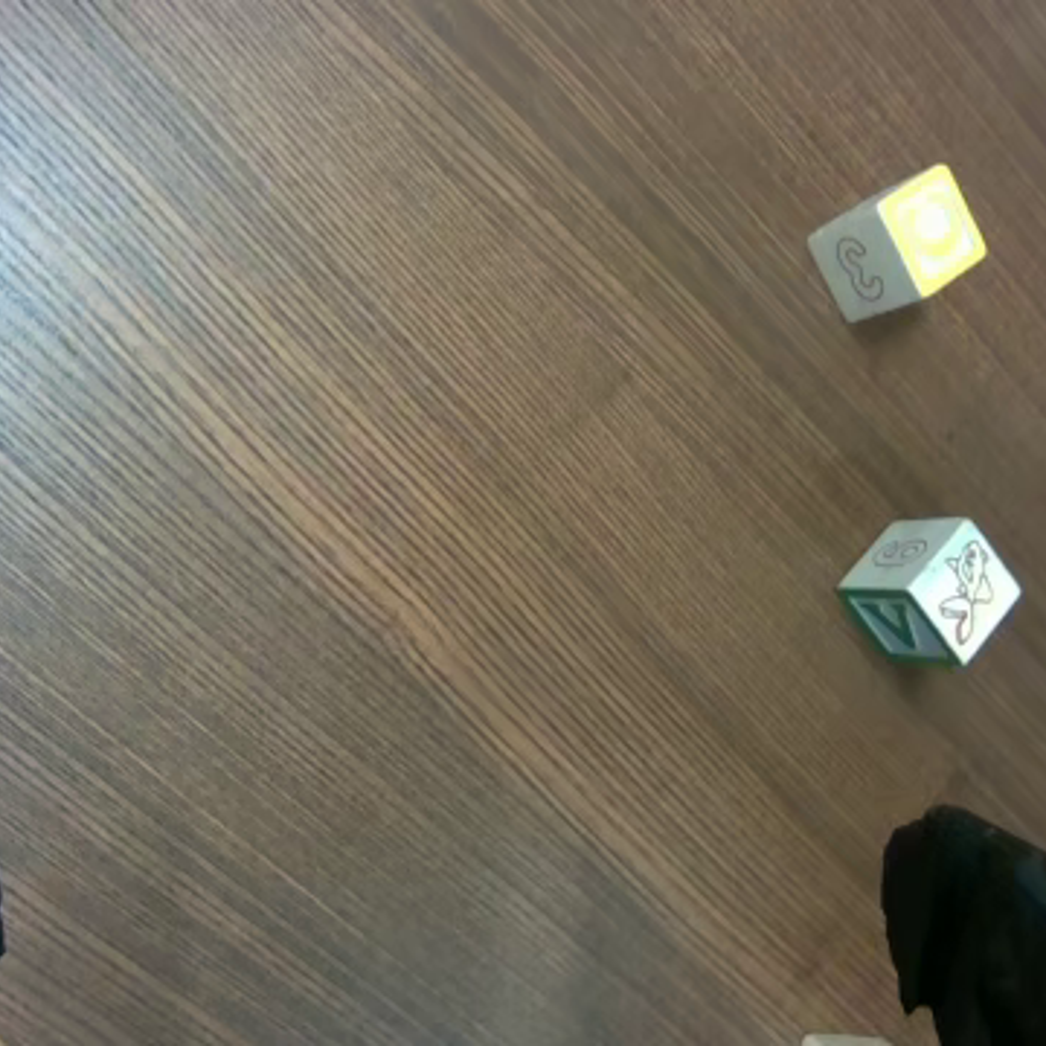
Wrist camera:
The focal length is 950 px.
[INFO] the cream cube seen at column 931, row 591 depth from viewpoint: 10.1 inches
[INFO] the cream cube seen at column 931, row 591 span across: 1.6 inches
